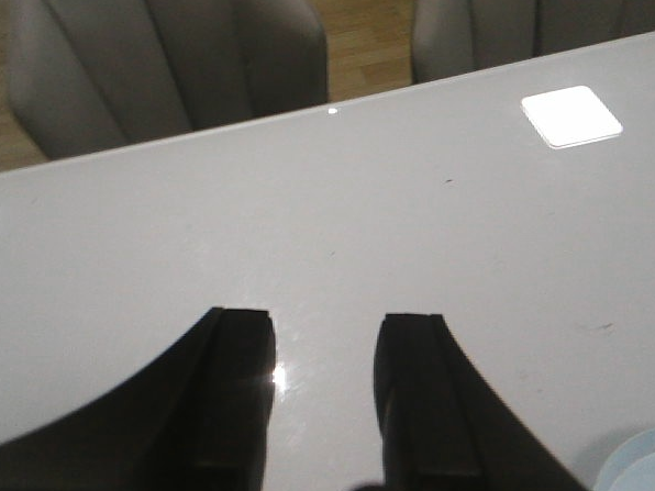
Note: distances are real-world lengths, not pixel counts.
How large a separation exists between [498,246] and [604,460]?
21.8cm

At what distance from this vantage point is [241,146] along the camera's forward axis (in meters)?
0.71

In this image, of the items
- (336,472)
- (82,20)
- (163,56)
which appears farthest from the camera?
(163,56)

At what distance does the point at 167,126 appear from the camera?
3.194ft

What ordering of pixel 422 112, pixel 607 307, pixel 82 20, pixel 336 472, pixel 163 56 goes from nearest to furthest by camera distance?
pixel 336 472
pixel 607 307
pixel 422 112
pixel 82 20
pixel 163 56

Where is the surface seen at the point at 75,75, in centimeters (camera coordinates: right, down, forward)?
(-39.6, -26.8, 84.4)

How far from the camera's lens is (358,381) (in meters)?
0.48

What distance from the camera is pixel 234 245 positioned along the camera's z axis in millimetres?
599

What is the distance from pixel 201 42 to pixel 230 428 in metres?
0.94

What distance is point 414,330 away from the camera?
111 millimetres

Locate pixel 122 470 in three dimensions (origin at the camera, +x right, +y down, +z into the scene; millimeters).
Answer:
(-24, 26, 64)

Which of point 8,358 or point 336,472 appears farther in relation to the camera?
point 8,358

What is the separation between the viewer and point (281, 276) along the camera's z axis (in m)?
0.56

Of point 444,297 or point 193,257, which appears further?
point 193,257

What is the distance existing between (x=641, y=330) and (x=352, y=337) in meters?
0.26

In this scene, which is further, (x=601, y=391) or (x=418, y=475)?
(x=601, y=391)

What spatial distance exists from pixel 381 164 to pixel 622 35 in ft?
1.74

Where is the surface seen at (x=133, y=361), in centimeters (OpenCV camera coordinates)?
(-18.4, 11.0, 51.9)

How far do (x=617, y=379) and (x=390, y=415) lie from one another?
44.4cm

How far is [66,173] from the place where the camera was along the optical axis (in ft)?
2.33

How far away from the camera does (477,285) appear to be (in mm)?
534

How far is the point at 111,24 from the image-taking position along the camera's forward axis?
33.88 inches

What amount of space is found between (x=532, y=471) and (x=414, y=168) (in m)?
0.59
